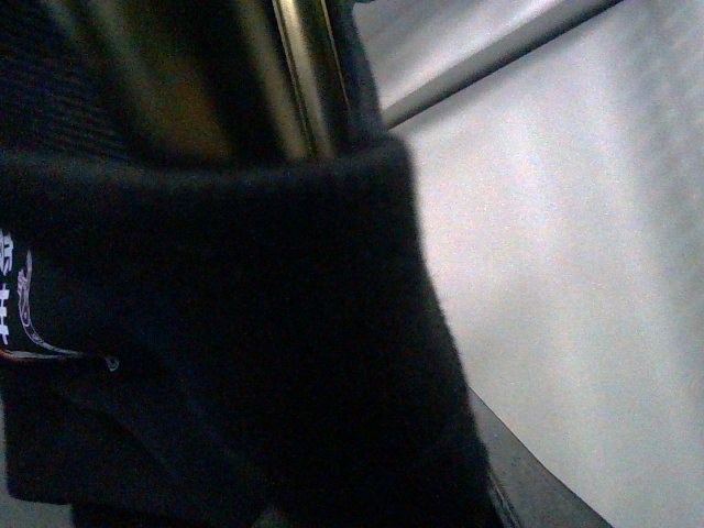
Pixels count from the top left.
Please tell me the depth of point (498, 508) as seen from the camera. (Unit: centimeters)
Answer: 6 cm
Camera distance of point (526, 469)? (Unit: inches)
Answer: 3 in
